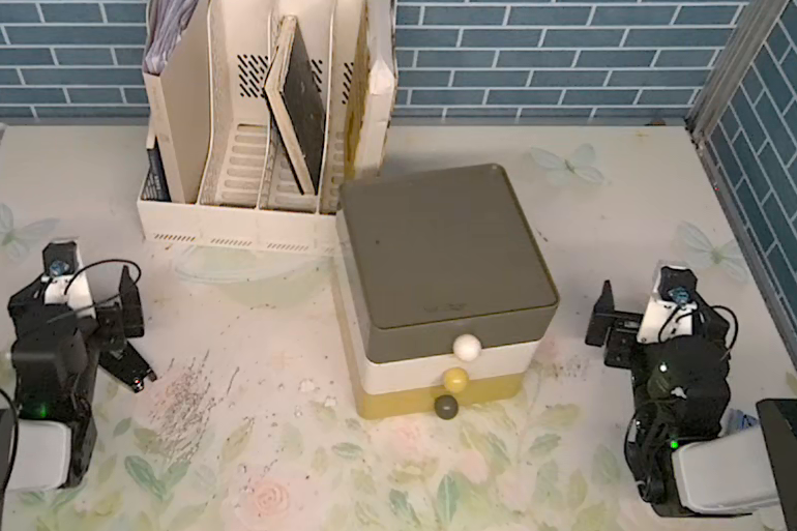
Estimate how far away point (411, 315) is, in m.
0.769
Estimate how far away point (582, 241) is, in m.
1.104
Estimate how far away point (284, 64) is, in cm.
101.0
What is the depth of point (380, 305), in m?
0.785
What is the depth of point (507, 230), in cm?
84.3
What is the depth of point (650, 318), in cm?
81.7
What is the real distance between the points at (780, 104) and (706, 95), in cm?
15.9
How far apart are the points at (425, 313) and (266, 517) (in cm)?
30.0
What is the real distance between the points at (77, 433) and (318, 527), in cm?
29.9
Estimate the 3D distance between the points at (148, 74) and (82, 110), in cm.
43.8
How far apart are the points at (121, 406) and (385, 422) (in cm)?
32.1
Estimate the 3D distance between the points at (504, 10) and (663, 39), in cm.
25.9
